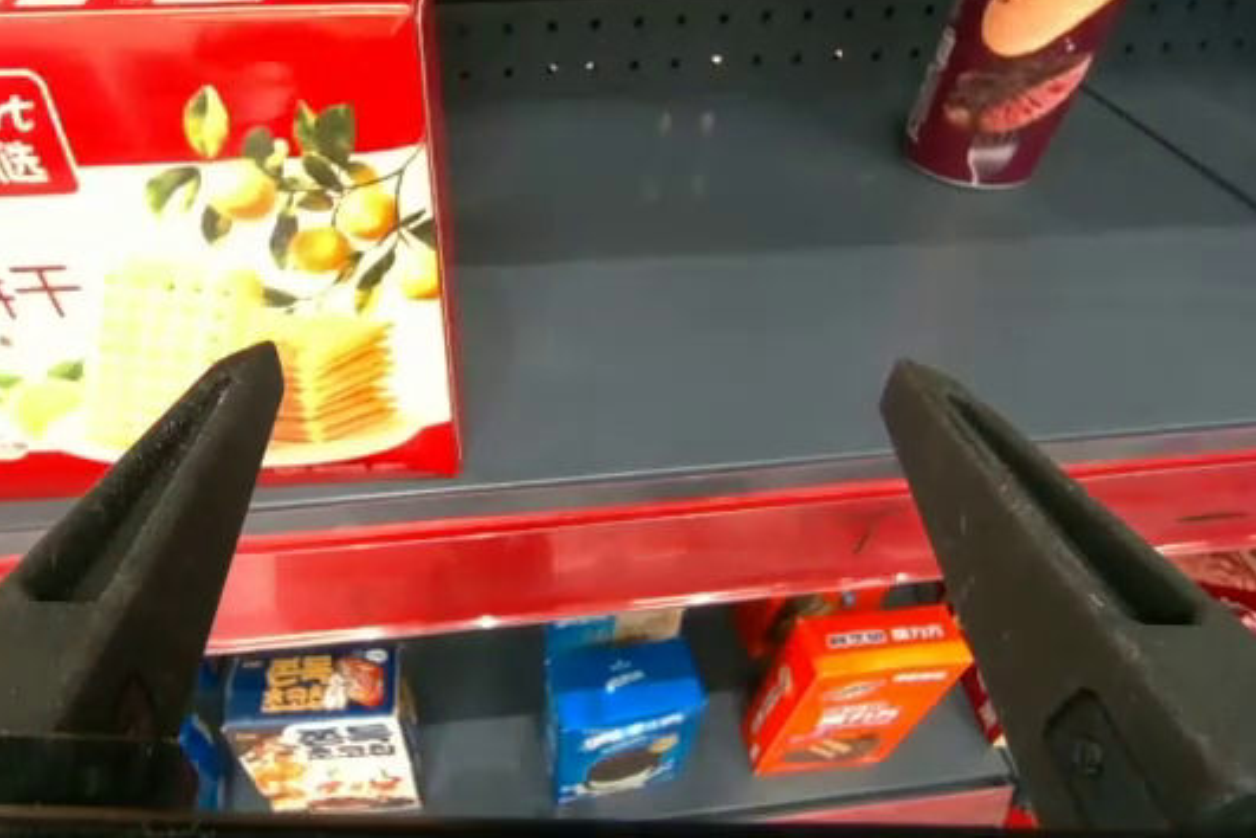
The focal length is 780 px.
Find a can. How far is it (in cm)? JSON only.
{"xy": [1006, 81], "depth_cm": 35.2}
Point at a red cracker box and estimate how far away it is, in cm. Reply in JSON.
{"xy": [95, 223], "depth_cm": 17.3}
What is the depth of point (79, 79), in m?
0.15
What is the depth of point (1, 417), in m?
0.21
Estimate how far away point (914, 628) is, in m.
0.48
